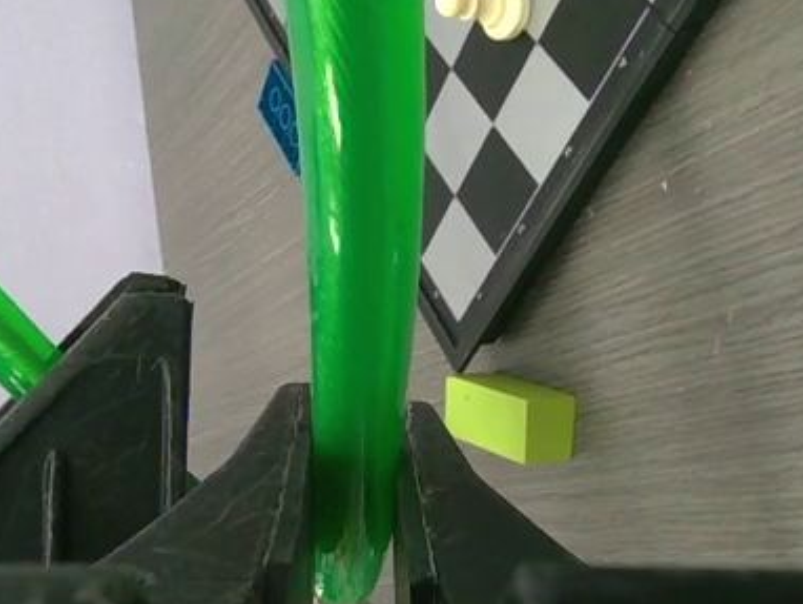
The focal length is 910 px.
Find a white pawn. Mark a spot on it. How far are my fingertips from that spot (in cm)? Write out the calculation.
Where the fingertips would meet: pixel (357, 426), depth ≈ 14.9 cm
White pawn: pixel (499, 5), depth ≈ 31.7 cm
Forward = object depth - fingertip depth = 31.7 - 14.9 = 16.8 cm
Right of the fingertips ≈ 4.6 cm
Down from the fingertips ≈ -12.8 cm
Total distance = √(forward² + right² + down²) = √(16.8² + 4.6² + (-12.8)²) = 21.6 cm
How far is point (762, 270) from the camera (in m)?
0.271
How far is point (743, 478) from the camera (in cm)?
28.1
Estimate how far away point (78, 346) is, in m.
0.166
